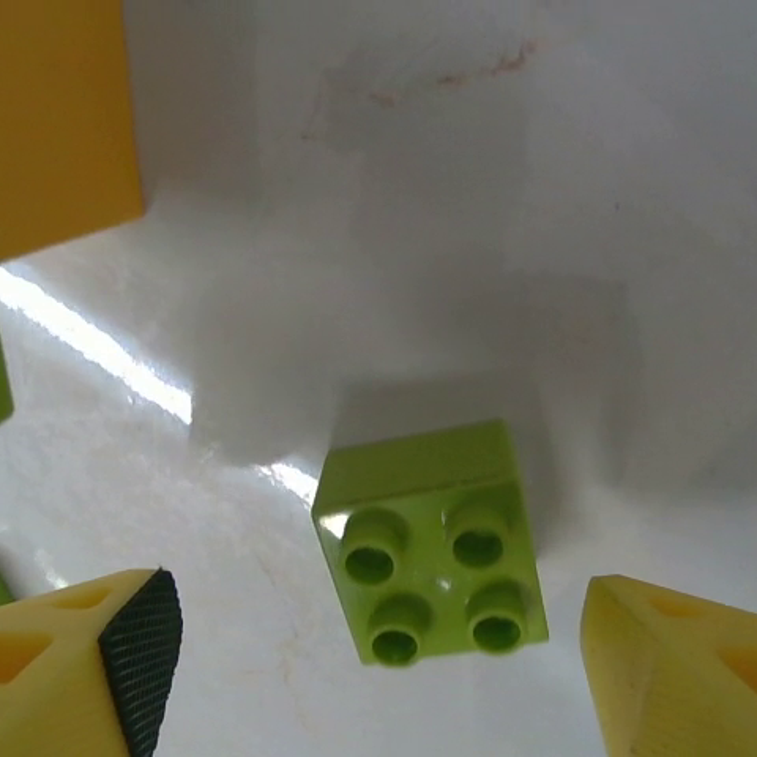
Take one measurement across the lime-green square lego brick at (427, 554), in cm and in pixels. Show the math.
Real size ≈ 3.5 cm
Edge pixels: (406, 437), (445, 655)
Apparent size = √((445 - 406)² + (655 - 437)²) = 221 px
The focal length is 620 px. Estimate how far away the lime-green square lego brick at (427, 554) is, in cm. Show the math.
Distance from the camera = focal length × real size / apparent size = 620 × 3.5 / 221 = 9.8 cm
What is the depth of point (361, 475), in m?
0.100
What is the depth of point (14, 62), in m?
0.066
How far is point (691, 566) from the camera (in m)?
0.114
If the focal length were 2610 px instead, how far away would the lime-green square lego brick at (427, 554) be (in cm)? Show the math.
Distance from the camera = focal length × real size / apparent size = 2610 × 3.5 / 221 = 41.3 cm
